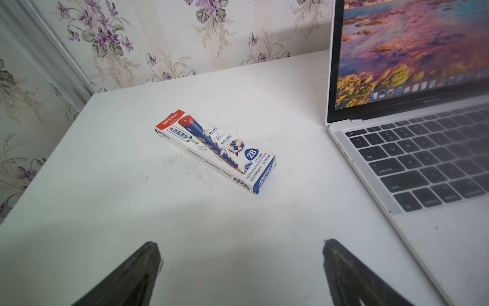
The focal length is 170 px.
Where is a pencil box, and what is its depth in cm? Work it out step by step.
Pixel: (236, 158)
Edges: (204, 164), (224, 131)
Size in the image = sqrt((224 - 204)**2 + (164 - 131)**2) = 39 px
True size ~ 5.0 cm
Distance = focal length * true size / size in the image = 170 * 5.0 / 39 = 21.8 cm
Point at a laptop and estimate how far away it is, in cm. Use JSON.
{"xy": [408, 114], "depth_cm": 23.1}
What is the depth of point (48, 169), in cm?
25.5
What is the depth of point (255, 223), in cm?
17.3
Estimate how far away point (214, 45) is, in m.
0.390
